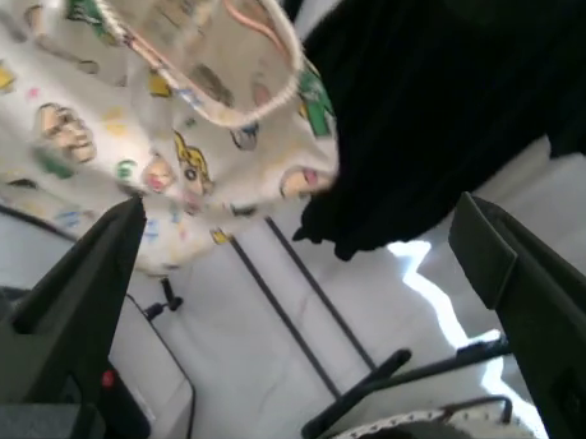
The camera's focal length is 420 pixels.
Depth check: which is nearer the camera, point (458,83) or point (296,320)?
From the camera's viewpoint, the closer of point (458,83) and point (296,320) is point (458,83).
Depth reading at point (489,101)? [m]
The camera sees point (489,101) at a depth of 0.585 meters.
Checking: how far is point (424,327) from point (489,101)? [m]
Point (489,101) lies at a distance from point (424,327) of about 0.920 meters.
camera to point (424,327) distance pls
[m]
From the look of it, point (424,327) is 1.338 meters from the camera.
